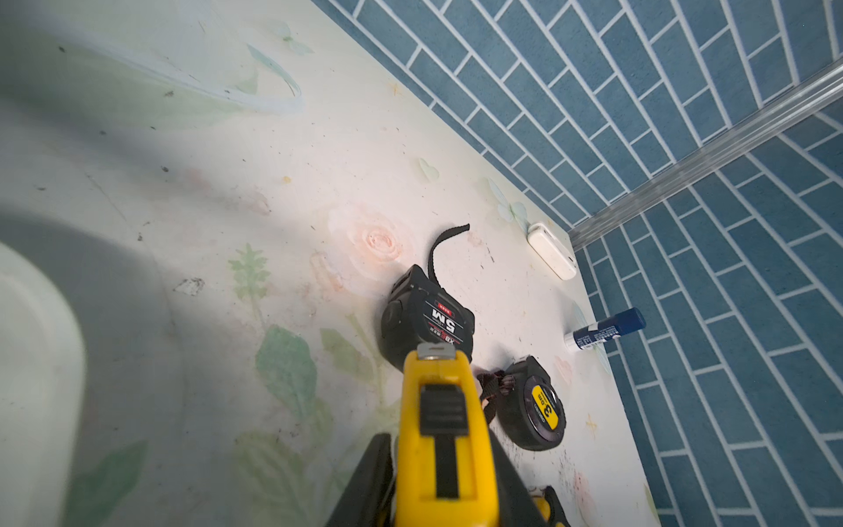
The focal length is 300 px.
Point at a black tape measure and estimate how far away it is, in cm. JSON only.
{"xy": [531, 414], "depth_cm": 24.0}
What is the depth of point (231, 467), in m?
0.138
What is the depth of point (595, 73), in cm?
45.7
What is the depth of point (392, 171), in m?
0.330
